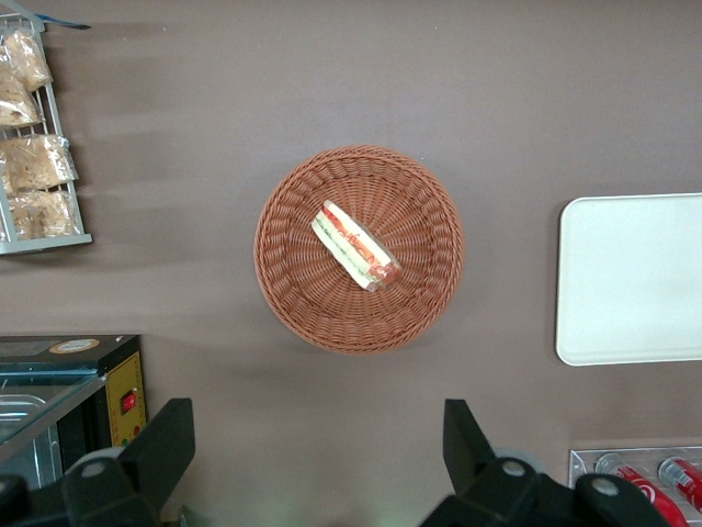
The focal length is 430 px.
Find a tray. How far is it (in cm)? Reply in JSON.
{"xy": [630, 266], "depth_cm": 63.4}
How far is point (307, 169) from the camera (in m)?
0.556
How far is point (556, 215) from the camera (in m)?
0.623
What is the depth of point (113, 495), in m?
0.088
